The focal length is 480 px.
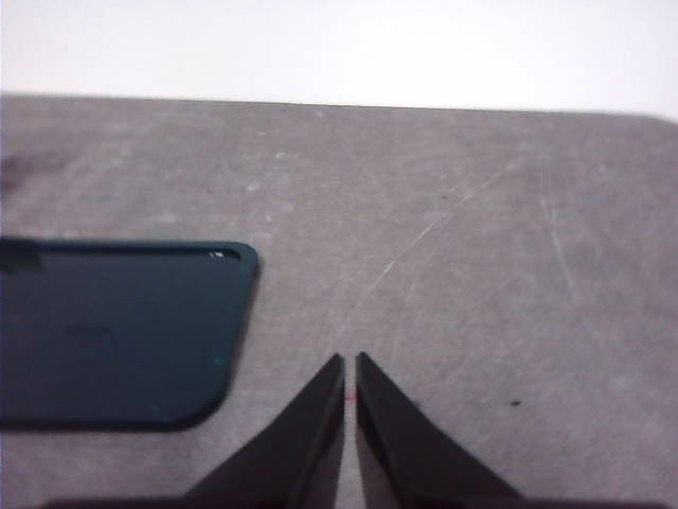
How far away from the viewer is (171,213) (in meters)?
0.420

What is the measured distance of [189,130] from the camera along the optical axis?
0.595m

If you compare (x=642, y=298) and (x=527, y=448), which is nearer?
(x=527, y=448)

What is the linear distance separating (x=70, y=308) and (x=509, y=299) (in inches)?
11.48

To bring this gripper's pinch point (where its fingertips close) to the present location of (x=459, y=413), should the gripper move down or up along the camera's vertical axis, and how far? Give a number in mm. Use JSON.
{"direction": "down", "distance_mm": 55}

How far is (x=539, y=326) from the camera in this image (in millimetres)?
314

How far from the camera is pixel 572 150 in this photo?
1.904ft

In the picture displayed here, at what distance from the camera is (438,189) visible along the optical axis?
480mm

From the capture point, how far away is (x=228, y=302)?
1.040ft

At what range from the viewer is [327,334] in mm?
300

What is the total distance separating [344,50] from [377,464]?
662 millimetres

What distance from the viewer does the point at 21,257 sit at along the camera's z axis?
34.9cm

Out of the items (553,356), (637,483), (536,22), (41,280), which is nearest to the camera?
(637,483)

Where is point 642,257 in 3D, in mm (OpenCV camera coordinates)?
(237, 3, 387)

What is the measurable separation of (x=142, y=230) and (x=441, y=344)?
258mm

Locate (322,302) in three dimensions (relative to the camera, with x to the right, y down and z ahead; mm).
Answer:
(-17, 34, 326)

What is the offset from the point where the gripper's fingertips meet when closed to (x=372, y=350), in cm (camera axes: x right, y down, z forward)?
(1.4, 3.0, 16.7)

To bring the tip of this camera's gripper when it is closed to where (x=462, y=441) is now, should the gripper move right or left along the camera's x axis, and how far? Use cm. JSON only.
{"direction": "right", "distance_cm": 5.6}

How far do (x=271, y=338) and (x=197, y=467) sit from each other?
0.089 metres

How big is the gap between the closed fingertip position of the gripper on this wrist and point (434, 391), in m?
0.157

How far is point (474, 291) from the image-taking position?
1.125 feet

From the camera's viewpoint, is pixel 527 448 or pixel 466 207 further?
pixel 466 207

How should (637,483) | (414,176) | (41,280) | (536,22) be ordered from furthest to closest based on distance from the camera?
(536,22)
(414,176)
(41,280)
(637,483)

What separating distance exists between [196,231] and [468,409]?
258 mm

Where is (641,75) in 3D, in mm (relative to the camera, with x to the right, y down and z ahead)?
(423, -255, 689)

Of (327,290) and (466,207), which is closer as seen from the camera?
(327,290)

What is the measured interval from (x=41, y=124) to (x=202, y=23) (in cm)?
24.2
